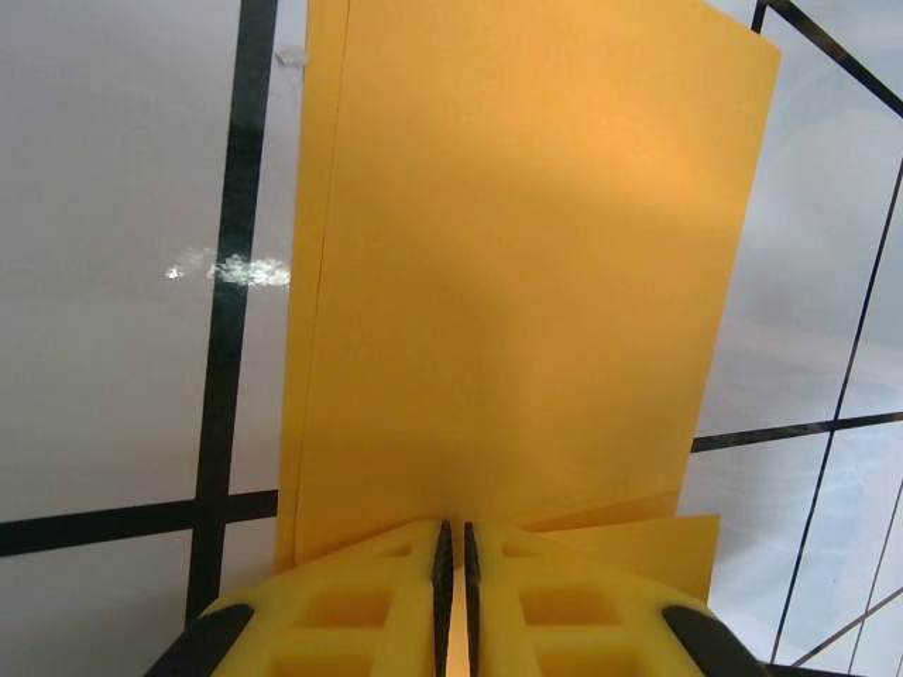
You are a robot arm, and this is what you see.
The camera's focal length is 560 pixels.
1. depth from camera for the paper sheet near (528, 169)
8.8 cm
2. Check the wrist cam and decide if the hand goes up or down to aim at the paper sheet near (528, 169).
up
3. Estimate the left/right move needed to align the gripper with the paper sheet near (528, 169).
1.1 cm right
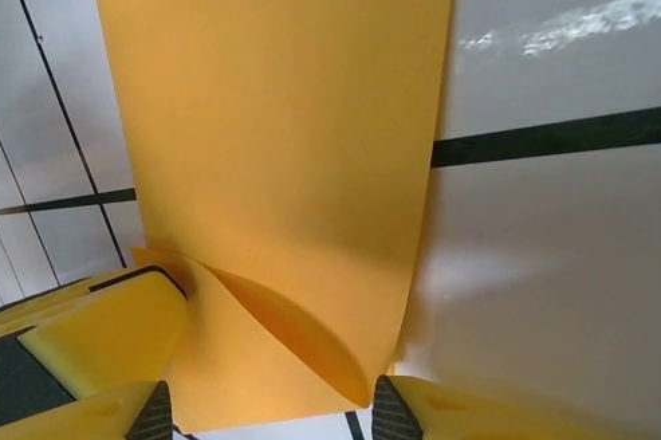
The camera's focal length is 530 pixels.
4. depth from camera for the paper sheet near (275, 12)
9.1 cm
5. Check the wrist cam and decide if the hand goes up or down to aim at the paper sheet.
up
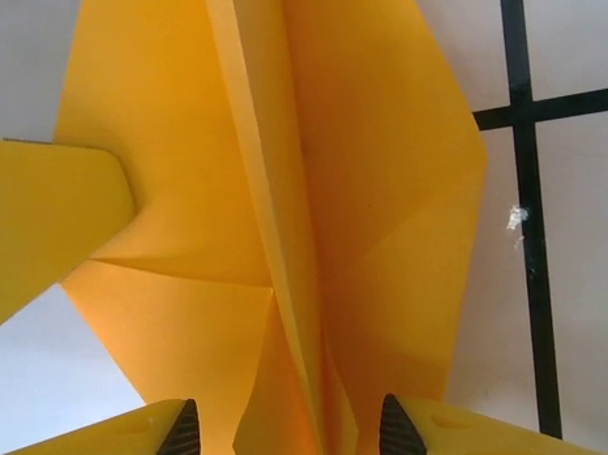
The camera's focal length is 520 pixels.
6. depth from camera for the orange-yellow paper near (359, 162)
10.7 cm
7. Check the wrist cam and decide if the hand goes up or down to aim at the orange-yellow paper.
up
